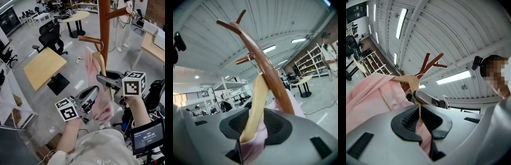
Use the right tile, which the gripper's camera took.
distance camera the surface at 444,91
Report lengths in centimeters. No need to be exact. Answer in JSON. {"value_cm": 279}
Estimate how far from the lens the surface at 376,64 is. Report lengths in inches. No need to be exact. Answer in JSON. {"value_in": 90}
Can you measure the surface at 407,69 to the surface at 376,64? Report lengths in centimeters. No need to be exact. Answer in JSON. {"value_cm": 255}
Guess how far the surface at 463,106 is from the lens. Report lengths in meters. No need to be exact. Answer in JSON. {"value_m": 2.29}
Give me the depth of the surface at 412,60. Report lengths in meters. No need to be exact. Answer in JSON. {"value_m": 2.37}
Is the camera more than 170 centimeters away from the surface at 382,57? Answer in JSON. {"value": true}
